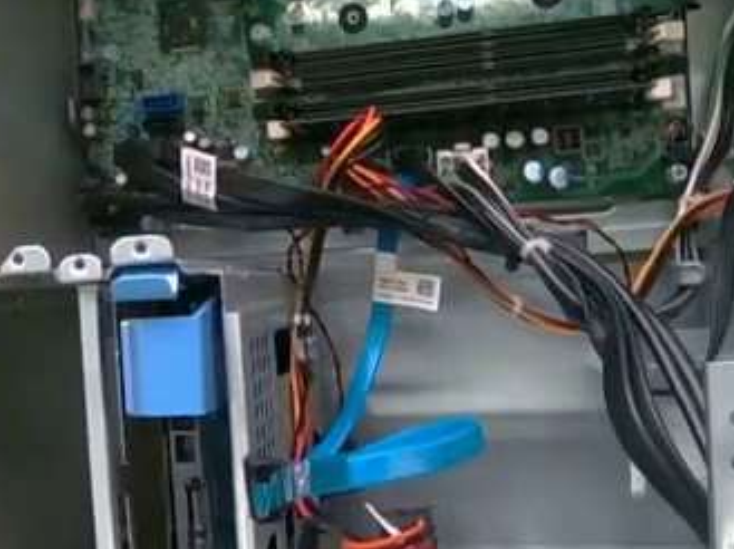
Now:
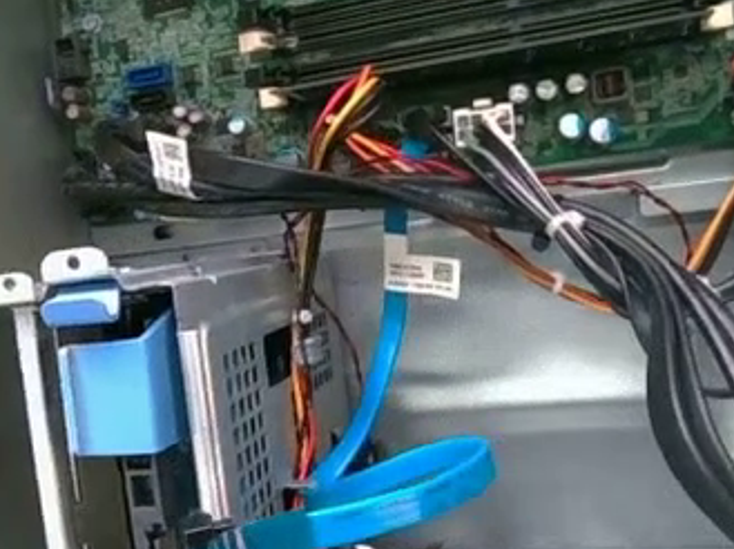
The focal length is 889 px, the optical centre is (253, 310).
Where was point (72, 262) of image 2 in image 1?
[139, 247]
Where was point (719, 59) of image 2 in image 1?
[656, 124]
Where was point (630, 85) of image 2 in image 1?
[583, 141]
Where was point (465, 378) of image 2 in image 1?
[425, 388]
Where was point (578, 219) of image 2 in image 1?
[546, 246]
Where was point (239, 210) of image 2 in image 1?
[253, 223]
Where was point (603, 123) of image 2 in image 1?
[560, 172]
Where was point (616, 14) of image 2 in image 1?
[575, 81]
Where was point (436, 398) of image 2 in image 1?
[400, 404]
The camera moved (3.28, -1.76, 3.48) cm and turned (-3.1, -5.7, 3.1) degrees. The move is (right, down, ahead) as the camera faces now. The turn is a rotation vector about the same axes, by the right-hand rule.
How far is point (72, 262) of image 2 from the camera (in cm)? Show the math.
Same point in image 1: (139, 247)
Lens distortion: small
Without the rotation = (139, 247) rotated by (3.1, 5.7, -3.1) degrees = (223, 203)
Disparity in x = 223 − 72 = 151 px
Pixels from centre = 223 − 253 = -30 px
Depth = (focal length × move right − pixels from centre × move ahead) / disparity = (889 × 3.28 − (-30) × 3.48) / 151 = (2915.92 − (-104.4)) / 151 = 3020.32 / 151 = 20.0 cm
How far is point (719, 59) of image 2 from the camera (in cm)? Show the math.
Same point in image 1: (656, 124)
Lens distortion: small
Without the rotation = (656, 124) rotated by (3.1, 5.7, -3.1) degrees = (762, 36)
Disparity in x = 762 − 719 = 43 px
Pixels from centre = 762 − 253 = 509 px
Depth = (focal length × move right − pixels from centre × move ahead) / disparity = (889 × 3.28 − 509 × 3.48) / 43 = (2915.92 − 1771.32) / 43 = 1144.6 / 43 = 26.6 cm
